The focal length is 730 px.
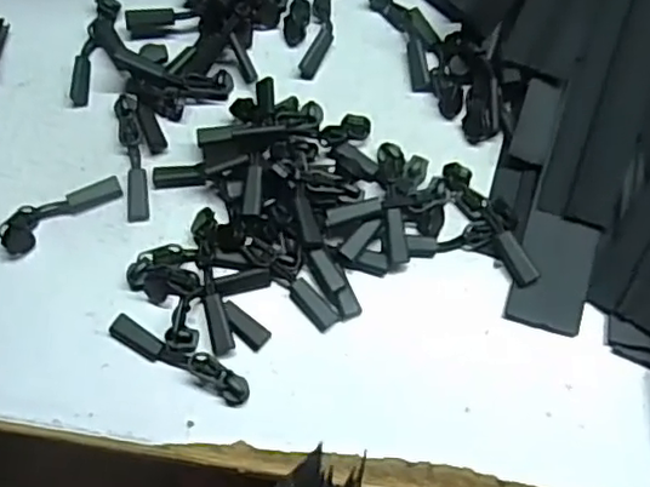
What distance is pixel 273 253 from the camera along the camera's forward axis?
1.002ft

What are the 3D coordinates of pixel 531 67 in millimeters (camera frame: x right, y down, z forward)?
(93, -80, 332)

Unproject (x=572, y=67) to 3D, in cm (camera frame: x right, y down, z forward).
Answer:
(11.0, -7.9, 32.8)

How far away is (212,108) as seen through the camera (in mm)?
341

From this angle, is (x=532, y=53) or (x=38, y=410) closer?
(x=38, y=410)

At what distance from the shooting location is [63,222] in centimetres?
31.6

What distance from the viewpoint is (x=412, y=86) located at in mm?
350

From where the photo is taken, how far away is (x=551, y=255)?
316 mm

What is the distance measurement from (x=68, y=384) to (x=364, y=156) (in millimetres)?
161

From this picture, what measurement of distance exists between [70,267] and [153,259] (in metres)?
0.037

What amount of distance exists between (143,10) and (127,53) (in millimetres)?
31

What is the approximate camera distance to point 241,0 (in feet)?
1.115

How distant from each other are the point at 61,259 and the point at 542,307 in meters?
0.206

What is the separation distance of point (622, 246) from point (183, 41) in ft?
0.729

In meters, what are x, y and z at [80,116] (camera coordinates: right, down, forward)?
(-0.116, -0.060, 0.339)

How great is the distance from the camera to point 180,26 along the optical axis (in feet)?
1.170

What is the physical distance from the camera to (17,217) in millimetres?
311

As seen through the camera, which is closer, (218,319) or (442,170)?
(218,319)

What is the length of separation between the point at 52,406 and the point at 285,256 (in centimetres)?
11.2

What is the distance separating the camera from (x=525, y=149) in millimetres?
330
